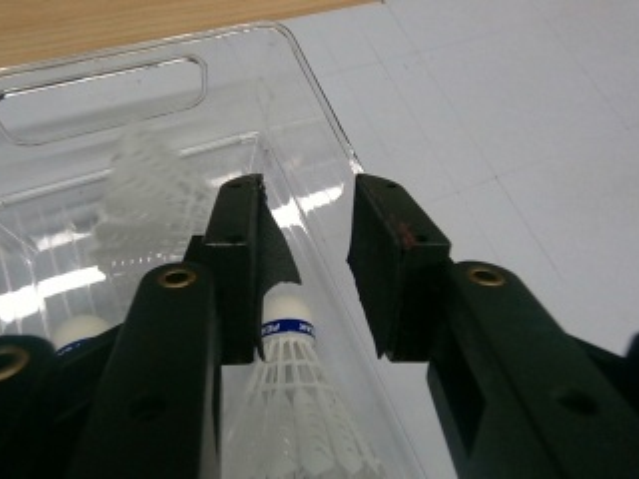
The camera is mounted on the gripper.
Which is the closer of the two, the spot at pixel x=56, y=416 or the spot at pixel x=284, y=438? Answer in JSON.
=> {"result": "spot at pixel x=56, y=416"}
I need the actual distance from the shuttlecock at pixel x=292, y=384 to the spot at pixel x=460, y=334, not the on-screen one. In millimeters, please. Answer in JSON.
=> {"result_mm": 99}
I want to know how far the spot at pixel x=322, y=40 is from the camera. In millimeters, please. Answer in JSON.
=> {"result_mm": 285}
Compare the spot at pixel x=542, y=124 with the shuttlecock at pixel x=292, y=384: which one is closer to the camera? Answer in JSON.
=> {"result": "shuttlecock at pixel x=292, y=384"}
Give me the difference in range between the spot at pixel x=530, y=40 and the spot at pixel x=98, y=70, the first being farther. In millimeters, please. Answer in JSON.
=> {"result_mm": 177}
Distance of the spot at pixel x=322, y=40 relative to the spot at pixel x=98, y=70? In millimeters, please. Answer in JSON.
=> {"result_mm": 170}
